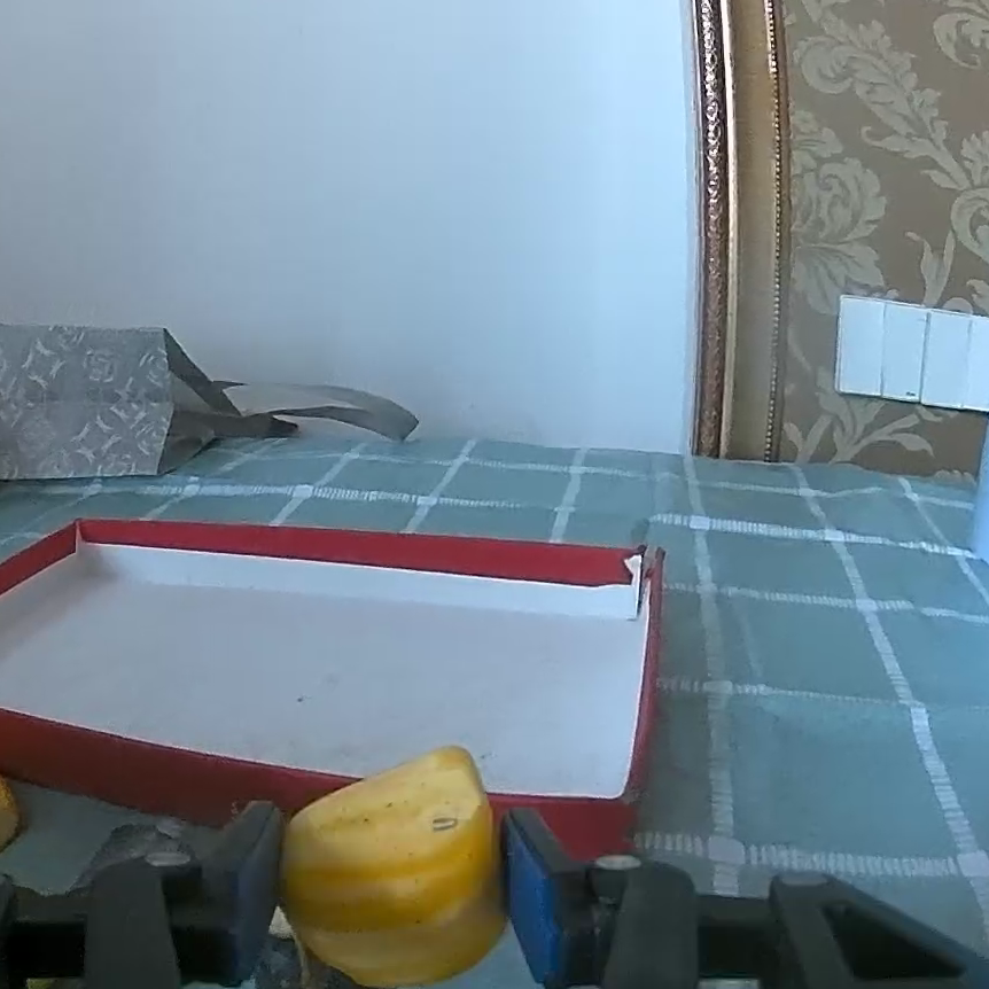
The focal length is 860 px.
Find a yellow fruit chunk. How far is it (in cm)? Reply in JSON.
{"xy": [394, 879], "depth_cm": 12.1}
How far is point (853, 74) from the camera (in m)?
0.56
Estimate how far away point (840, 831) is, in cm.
25.5
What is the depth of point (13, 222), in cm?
91.3
